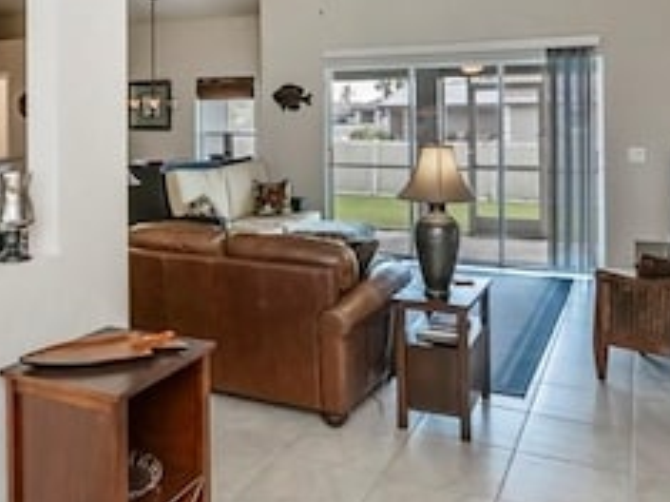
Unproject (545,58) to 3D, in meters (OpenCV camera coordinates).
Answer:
(1.88, -1.78, 6.83)

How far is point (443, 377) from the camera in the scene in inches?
148

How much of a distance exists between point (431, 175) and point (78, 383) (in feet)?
7.53

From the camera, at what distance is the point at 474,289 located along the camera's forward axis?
4004mm

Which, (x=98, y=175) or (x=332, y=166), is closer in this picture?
(x=98, y=175)

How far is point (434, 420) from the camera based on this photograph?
12.9 feet

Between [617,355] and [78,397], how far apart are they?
382cm

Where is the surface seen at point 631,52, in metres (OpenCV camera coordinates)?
(2.53, -1.75, 6.59)

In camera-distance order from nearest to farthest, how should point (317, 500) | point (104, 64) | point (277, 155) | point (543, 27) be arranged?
point (104, 64) → point (317, 500) → point (543, 27) → point (277, 155)

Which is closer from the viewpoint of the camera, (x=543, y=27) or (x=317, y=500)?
(x=317, y=500)

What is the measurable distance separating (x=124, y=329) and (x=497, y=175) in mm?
5398

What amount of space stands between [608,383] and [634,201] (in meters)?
2.90

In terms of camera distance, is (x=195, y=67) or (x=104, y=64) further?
(x=195, y=67)

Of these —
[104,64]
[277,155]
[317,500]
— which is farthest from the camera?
[277,155]

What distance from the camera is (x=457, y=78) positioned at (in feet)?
23.7

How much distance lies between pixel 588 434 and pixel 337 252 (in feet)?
4.62

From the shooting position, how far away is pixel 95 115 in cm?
235

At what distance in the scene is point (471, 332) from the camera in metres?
3.92

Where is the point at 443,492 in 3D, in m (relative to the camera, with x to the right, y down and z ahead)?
(0.40, 0.91, 3.22)

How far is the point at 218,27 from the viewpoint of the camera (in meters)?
8.82

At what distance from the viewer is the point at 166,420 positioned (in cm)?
239

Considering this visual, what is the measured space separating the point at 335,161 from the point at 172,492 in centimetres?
586

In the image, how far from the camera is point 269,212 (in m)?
7.30
